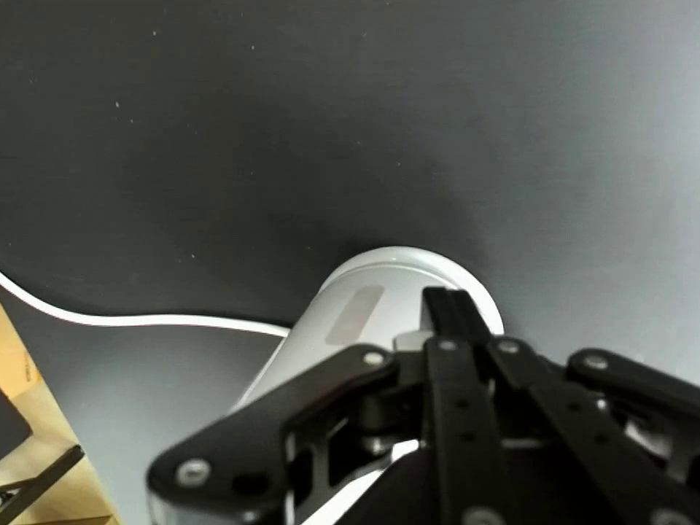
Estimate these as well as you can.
* **viewer distance to the spot at (267, 461) (inches):** 3.5
* **sensor-to-spot at (611, 305) distance (inches):** 13.2
* **the spot at (97, 108) observed depth (inches):** 15.4
* **range to the spot at (175, 67) (inches):** 14.4
* **camera-to-spot at (120, 302) distance (inches):** 17.6
* **the spot at (472, 125)–the spot at (120, 302) distance (inches):** 12.4
* **distance from camera to the spot at (472, 125) (inches):** 12.8
* **range to the spot at (480, 211) (inches):** 13.3
